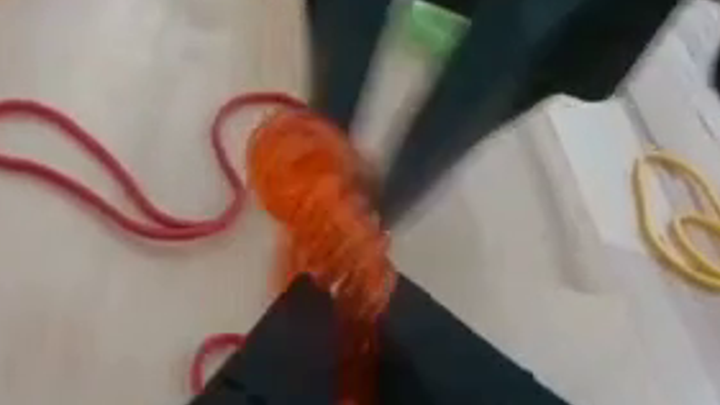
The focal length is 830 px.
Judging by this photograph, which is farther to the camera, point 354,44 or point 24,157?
point 24,157

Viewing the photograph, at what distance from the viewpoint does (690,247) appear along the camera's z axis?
0.320 metres

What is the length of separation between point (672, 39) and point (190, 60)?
0.958 ft

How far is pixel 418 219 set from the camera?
0.901ft

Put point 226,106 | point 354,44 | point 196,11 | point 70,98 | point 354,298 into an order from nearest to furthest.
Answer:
1. point 354,298
2. point 354,44
3. point 70,98
4. point 226,106
5. point 196,11

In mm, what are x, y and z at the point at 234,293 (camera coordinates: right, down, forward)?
(-34, 24, 223)

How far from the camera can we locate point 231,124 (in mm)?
273

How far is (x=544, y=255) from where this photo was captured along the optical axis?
0.940 ft

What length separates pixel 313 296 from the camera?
0.313 ft

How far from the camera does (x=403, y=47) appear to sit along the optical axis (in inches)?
13.82

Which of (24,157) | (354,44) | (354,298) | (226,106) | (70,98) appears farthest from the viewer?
(226,106)

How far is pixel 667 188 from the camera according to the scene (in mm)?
348

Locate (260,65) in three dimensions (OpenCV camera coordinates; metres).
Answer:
(-0.038, -0.051, 0.304)

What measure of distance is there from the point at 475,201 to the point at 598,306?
2.07 inches

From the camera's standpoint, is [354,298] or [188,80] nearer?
[354,298]

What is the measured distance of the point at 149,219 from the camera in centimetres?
23.0

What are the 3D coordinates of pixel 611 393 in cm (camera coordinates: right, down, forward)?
(7.2, 5.5, 25.2)

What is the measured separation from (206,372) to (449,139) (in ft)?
0.356

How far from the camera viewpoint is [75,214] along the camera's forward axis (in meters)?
0.221

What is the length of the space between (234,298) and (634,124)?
22.8cm

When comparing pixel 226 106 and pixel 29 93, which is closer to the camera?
pixel 29 93

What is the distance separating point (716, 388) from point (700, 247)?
7.1 cm

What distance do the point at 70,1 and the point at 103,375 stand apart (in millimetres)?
156
